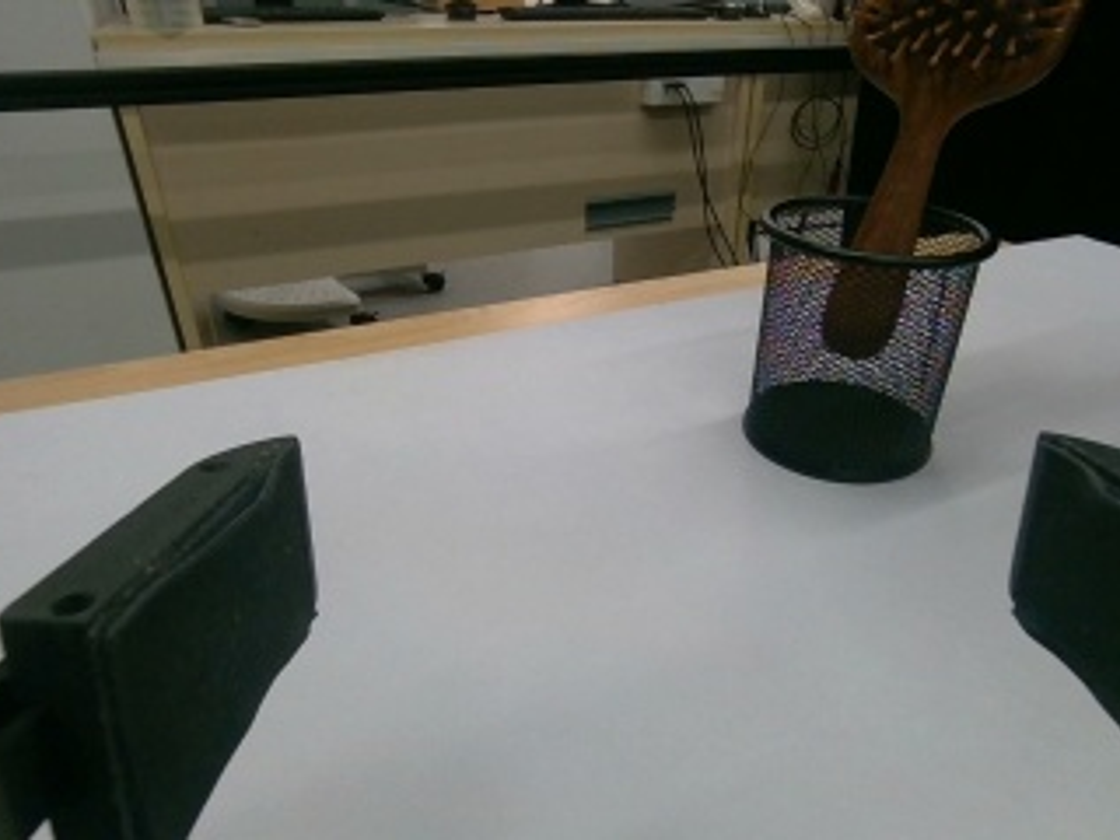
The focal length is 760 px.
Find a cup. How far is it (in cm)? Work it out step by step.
Position in the image: (841, 411)
Endpoints: (760, 327), (954, 354)
Apparent size = √((954 - 760)² + (354 - 327)²) = 196 px
True size ≈ 7.6 cm
Distance = focal length × true size / apparent size = 760 × 7.6 / 196 = 29.5 cm
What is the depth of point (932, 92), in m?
0.30
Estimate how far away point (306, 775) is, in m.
0.20
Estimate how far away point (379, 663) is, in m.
0.23
